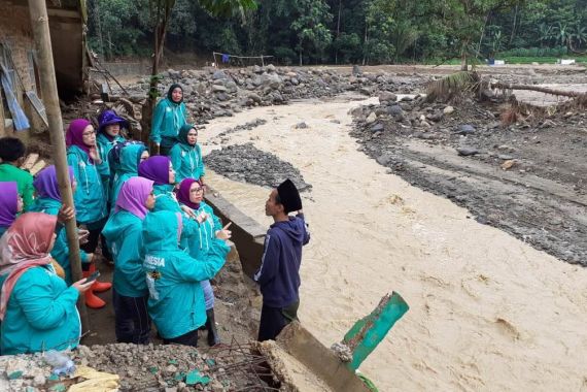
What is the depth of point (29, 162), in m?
6.371
